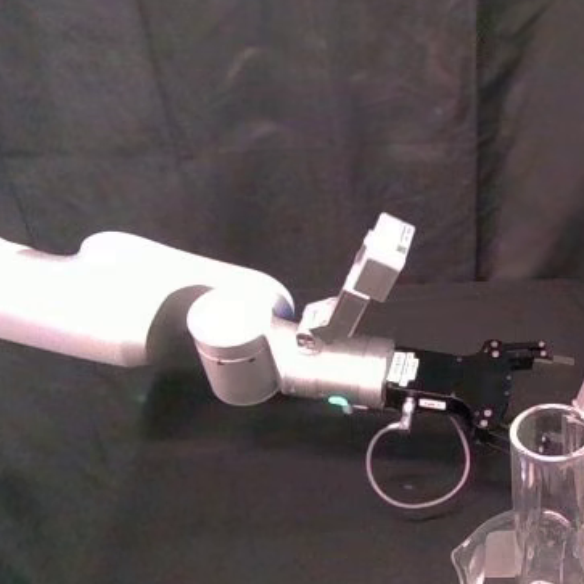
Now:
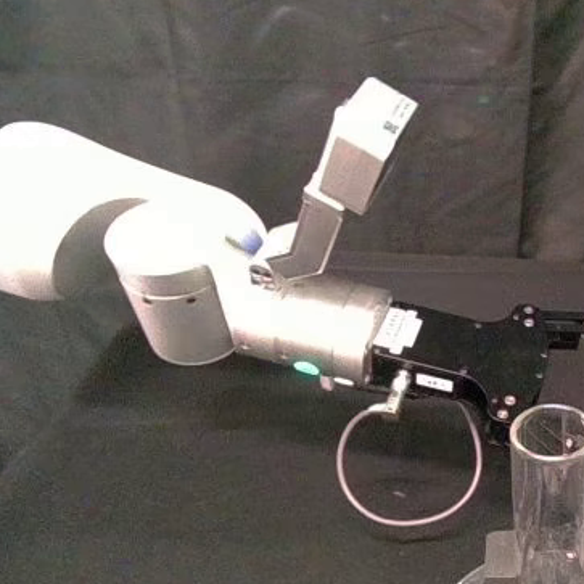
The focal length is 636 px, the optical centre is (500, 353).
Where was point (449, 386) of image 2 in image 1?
[443, 406]
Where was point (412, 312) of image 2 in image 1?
[411, 354]
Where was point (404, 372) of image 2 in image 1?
[410, 398]
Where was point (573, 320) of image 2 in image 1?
[527, 348]
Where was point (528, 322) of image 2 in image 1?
[495, 353]
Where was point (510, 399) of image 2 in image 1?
[488, 412]
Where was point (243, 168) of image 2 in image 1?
[236, 224]
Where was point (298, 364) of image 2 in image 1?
[331, 398]
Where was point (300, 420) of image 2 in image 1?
[322, 438]
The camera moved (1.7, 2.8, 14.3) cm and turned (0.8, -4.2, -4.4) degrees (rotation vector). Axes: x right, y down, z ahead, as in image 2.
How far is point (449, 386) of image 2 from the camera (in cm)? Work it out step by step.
Same point in image 1: (443, 406)
Lens distortion: small
Corrected for the turn = (443, 406) rotated by (-0.8, 4.2, 4.4) degrees = (485, 412)
Parallax in x = 485 - 449 = 36 px
Pixels from centre = 485 - 500 = -15 px
Depth = (focal length · move right - pixels from centre · move ahead) / parallax = (636 · 1.7 - (-15) · 14.3) / 36 = (1081.2 - (-214.5)) / 36 = 1295.7 / 36 = 36.0 cm
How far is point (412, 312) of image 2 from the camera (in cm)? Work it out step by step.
Same point in image 1: (411, 354)
Lens distortion: small
Corrected for the turn = (411, 354) rotated by (-0.8, 4.2, 4.4) degrees = (458, 358)
Parallax in x = 458 - 412 = 46 px
Pixels from centre = 458 - 500 = -42 px
Depth = (focal length · move right - pixels from centre · move ahead) / parallax = (636 · 1.7 - (-42) · 14.3) / 46 = (1081.2 - (-600.6)) / 46 = 1681.8 / 46 = 36.6 cm
